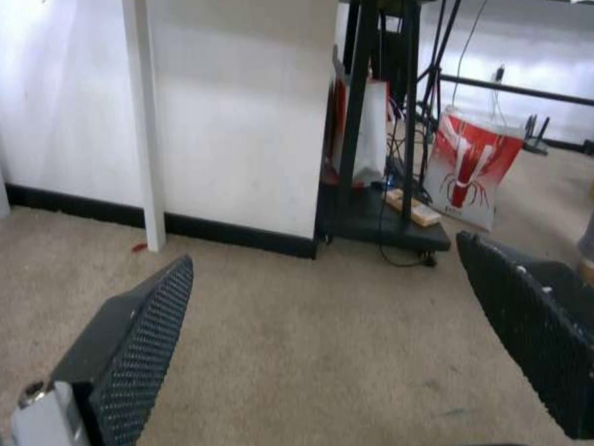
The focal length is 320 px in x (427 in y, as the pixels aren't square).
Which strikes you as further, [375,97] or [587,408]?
[375,97]

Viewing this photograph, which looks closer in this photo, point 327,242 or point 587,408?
point 587,408

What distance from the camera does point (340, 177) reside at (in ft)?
3.200

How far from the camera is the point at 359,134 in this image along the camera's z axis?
101.4 cm

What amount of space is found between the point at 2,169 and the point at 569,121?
12.206 ft

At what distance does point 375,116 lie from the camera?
1.017 meters

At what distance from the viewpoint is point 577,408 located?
0.225ft

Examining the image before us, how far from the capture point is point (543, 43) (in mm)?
2556

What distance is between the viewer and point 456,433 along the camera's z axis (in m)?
0.565

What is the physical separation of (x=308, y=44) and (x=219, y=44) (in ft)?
0.694

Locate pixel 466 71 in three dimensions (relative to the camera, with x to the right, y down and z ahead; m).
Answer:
(1.429, -0.951, 2.674)

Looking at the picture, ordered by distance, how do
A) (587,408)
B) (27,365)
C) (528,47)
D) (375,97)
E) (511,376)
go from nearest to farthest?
1. (587,408)
2. (27,365)
3. (511,376)
4. (375,97)
5. (528,47)

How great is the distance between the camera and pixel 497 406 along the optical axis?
62.3 cm

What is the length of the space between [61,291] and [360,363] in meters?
0.670

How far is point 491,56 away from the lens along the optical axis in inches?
103.18

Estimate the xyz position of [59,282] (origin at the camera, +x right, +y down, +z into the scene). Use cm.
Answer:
(-54.5, 10.2, 72.9)

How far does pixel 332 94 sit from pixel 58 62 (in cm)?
75.2

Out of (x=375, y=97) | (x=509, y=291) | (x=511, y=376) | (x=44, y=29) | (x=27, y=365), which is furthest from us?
(x=375, y=97)

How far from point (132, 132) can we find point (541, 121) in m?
3.211

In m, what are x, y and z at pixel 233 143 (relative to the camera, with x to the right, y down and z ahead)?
(-0.163, -0.155, 0.842)

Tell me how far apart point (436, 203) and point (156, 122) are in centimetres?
106.4

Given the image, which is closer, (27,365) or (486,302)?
(486,302)

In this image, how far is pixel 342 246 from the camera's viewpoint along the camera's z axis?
1007mm
